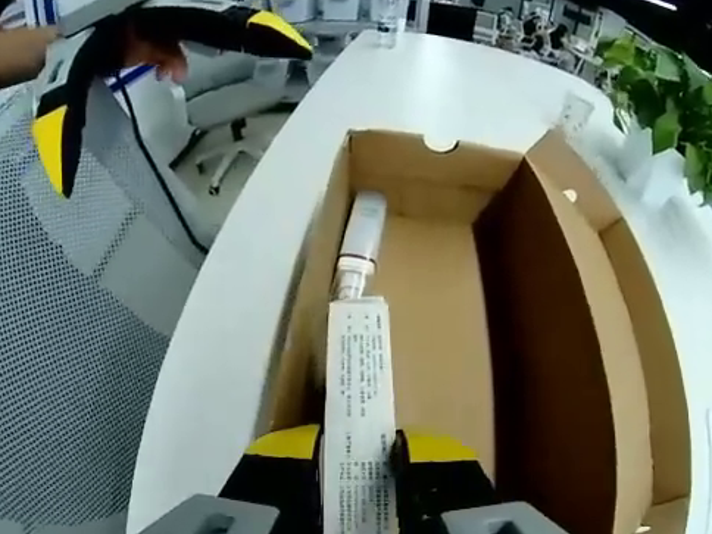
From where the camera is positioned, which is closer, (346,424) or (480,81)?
(346,424)

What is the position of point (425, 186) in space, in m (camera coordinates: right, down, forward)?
(0.061, -0.072, 0.265)

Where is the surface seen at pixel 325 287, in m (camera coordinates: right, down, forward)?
(-0.019, 0.013, 0.197)

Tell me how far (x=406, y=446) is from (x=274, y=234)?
0.760 ft

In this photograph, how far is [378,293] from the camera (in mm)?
241

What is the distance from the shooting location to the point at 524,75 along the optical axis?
2.585ft

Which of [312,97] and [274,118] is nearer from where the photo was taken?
[312,97]

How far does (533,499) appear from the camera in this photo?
12.4 cm

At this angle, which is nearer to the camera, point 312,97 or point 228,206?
point 312,97

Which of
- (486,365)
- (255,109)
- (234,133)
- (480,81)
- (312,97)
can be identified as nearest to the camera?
(486,365)

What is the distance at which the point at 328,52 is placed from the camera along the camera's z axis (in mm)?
2067

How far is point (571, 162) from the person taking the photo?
0.732ft

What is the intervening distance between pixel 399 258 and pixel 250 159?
171.0 cm

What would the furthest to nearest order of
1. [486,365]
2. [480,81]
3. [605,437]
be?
[480,81]
[486,365]
[605,437]

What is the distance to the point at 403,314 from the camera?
0.231 meters

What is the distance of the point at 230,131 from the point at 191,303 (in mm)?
2089

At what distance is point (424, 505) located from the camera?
60 millimetres

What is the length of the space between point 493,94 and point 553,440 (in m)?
0.693

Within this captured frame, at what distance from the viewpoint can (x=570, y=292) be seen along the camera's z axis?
0.505 ft

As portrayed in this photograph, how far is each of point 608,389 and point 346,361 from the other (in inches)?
5.08

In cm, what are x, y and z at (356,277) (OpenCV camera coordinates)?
(0.1, 0.7, 22.1)

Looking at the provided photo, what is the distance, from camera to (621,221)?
247 millimetres

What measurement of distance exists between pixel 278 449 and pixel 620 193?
0.587 meters
